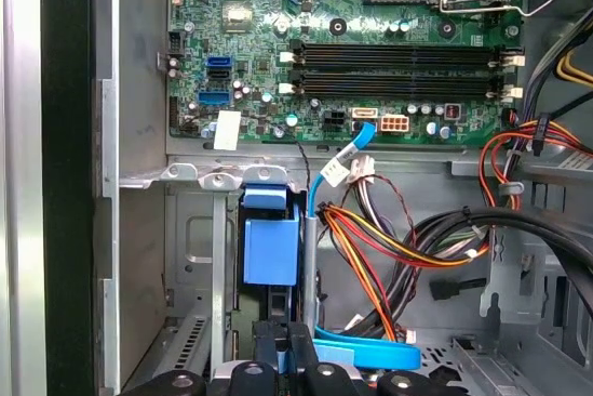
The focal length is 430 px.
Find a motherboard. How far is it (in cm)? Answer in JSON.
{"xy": [310, 28], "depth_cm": 30.2}
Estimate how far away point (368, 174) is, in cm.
28.9
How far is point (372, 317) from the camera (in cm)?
25.5
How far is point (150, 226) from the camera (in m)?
0.293
